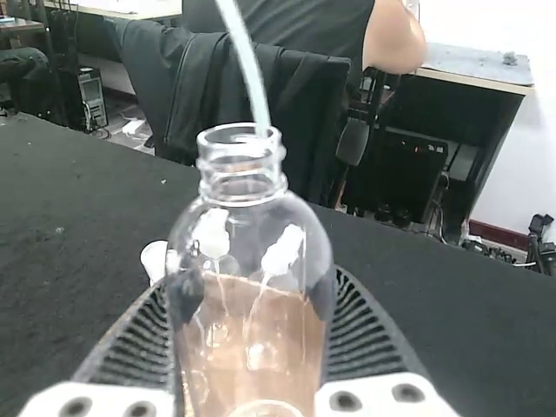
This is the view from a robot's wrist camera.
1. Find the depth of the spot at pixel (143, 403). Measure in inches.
Approx. 2.9 inches
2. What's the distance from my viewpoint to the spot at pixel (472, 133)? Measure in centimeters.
Approx. 150.6 centimeters
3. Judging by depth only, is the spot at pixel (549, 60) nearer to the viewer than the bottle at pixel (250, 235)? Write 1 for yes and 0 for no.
0
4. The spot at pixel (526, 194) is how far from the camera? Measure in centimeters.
Approx. 155.4 centimeters
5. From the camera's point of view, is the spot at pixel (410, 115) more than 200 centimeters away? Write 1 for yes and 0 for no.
0
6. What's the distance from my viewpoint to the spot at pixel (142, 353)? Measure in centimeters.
Approx. 8.9 centimeters
